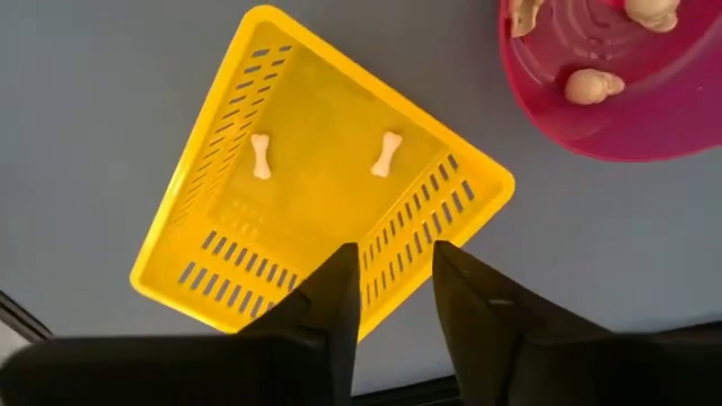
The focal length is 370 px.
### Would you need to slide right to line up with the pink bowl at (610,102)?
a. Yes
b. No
a

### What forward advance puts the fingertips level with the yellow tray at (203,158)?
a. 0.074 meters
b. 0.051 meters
b

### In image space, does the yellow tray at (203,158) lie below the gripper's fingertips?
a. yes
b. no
b

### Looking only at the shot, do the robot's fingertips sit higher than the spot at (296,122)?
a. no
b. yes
a

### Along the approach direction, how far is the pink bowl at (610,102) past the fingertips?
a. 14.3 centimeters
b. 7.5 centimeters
b

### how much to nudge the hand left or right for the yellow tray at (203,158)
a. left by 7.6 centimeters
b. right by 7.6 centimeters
a

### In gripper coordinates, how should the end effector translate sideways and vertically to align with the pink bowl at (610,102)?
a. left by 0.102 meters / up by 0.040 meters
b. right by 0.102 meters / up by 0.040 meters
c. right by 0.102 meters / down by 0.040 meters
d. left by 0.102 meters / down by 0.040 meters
b

